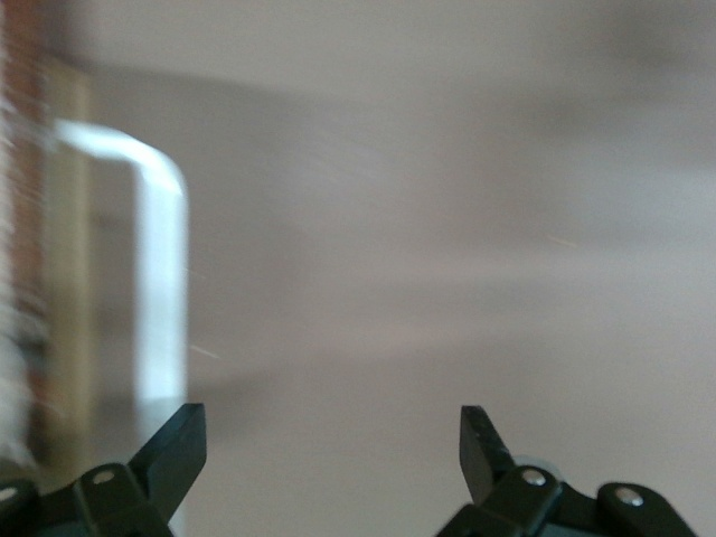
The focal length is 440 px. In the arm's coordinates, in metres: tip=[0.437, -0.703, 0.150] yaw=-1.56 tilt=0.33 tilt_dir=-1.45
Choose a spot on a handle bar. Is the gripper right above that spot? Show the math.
Handle bar: at (158, 256)
Spot straight below the gripper: (276, 348)
Offset right in the picture ~ -0.077 m
Offset up in the picture ~ 0.070 m
Picture right, in the arm's axes = (cos(yaw), sin(yaw)) = (cos(-1.56), sin(-1.56)) = (0.011, -1.000)
Picture up, in the arm's axes = (-sin(yaw), cos(yaw)) = (1.000, 0.011)
Move = offset right * picture right + offset up * picture up = -0.077 * (0.011, -1.000) + 0.070 * (1.000, 0.011) = (0.069, 0.078) m
Goal = tip + move = (0.437, -0.703) + (0.069, 0.078) = (0.506, -0.625) m
Distance to move = sqrt(0.069**2 + 0.078**2) = 0.104 m
Lined up (within 0.02 m)? 0.104 >= 0.02, so no
